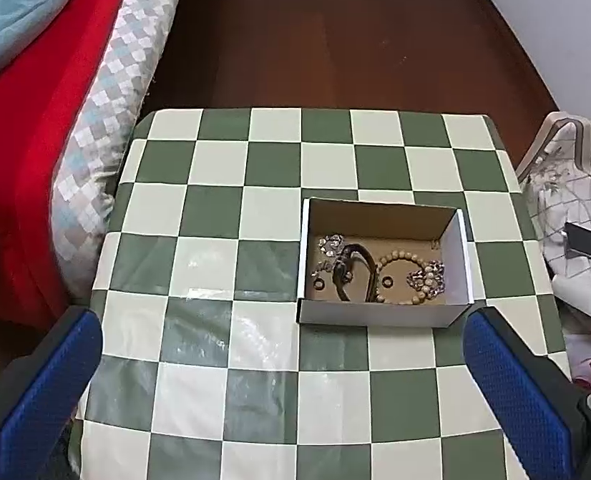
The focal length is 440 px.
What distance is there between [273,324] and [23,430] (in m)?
0.423

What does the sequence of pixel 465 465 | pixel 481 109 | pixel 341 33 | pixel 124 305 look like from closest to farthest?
pixel 465 465 → pixel 124 305 → pixel 481 109 → pixel 341 33

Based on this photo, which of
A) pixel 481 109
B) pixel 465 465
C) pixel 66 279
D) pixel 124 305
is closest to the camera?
pixel 465 465

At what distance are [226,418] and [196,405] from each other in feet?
0.115

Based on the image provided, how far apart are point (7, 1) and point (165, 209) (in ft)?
1.817

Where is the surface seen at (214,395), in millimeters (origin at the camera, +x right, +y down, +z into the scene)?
(-85, 169, 445)

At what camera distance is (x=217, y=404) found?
0.440 meters

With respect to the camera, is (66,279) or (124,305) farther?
(66,279)

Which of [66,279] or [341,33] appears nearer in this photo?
[66,279]

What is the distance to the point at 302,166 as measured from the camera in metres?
0.601

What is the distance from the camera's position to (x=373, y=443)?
425 millimetres

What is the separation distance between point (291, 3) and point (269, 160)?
1299 millimetres

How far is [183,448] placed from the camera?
0.413 m

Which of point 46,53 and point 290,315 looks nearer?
point 290,315

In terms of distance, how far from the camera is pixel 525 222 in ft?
1.858

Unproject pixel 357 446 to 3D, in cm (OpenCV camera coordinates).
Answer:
(6.5, 21.8, 42.3)

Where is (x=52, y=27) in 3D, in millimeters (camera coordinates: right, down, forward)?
(-477, -402, 688)

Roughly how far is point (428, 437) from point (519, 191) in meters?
0.377

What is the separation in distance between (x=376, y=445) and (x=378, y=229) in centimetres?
25.4

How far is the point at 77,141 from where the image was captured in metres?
0.581

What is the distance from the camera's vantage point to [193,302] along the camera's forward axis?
497 mm

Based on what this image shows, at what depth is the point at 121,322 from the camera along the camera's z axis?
0.478m

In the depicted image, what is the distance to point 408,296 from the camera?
0.508m
